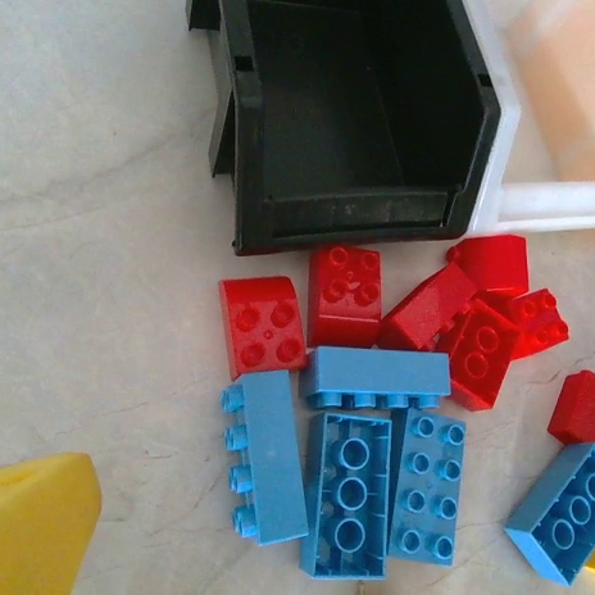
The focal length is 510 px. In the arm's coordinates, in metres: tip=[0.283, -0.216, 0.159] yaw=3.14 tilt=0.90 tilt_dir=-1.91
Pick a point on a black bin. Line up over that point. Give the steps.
Black bin: pixel (353, 121)
Where the gripper would land: (236, 484)
Error right in the picture: about 0.057 m
Error up in the picture: about 0.198 m
Picture right, in the arm's axes = (cos(yaw), sin(yaw)) = (cos(3.14), sin(3.14)) = (-1.000, 0.002)
Picture up, in the arm's axes = (-sin(yaw), cos(yaw)) = (-0.002, -1.000)
Move = error right * picture right + error up * picture up = 0.057 * (-1.000, 0.002) + 0.198 * (-0.002, -1.000) = (-0.057, -0.198) m
Target = tip + move = (0.283, -0.216) + (-0.057, -0.198) = (0.226, -0.414) m
Distance to move = sqrt((-0.057)^2 + (-0.198)^2) = 0.206 m
Lined up before moving (within 0.02 m)? 0.206 >= 0.02, so no
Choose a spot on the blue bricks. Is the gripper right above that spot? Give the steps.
Blue bricks: pixel (353, 486)
Where the gripper would land: (236, 484)
Error right in the picture: about 0.051 m
Error up in the picture: about -0.001 m
Picture right, in the arm's axes = (cos(yaw), sin(yaw)) = (cos(3.14), sin(3.14)) = (-1.000, 0.002)
Picture up, in the arm's axes = (-sin(yaw), cos(yaw)) = (-0.002, -1.000)
Move = error right * picture right + error up * picture up = 0.051 * (-1.000, 0.002) + (-0.001) * (-0.002, -1.000) = (-0.051, 0.001) m
Target = tip + move = (0.283, -0.216) + (-0.051, 0.001) = (0.232, -0.215) m
Distance to move = sqrt((-0.051)^2 + 0.001^2) = 0.051 m
Lined up (within 0.02 m)? 0.051 >= 0.02, so no
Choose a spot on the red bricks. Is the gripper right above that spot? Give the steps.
Red bricks: pixel (455, 319)
Where the gripper would land: (236, 484)
Error right in the picture: about 0.106 m
Error up in the picture: about 0.077 m
Picture right, in the arm's axes = (cos(yaw), sin(yaw)) = (cos(3.14), sin(3.14)) = (-1.000, 0.002)
Picture up, in the arm's axes = (-sin(yaw), cos(yaw)) = (-0.002, -1.000)
Move = error right * picture right + error up * picture up = 0.106 * (-1.000, 0.002) + 0.077 * (-0.002, -1.000) = (-0.106, -0.077) m
Target = tip + move = (0.283, -0.216) + (-0.106, -0.077) = (0.177, -0.293) m
Distance to move = sqrt((-0.106)^2 + (-0.077)^2) = 0.131 m
Lined up (within 0.02 m)? 0.131 >= 0.02, so no
